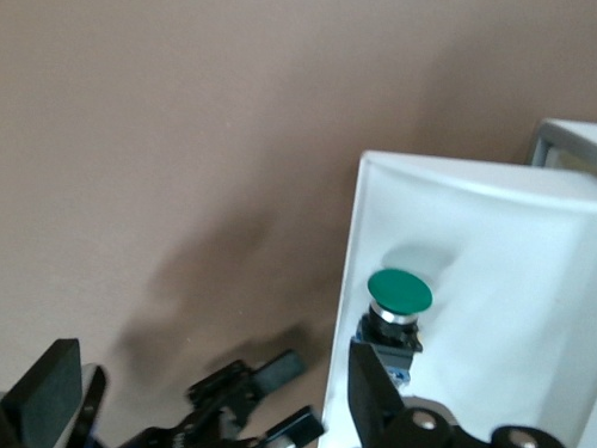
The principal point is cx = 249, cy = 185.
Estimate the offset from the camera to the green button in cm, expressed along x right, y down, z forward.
(8.6, 7.3, 27.1)
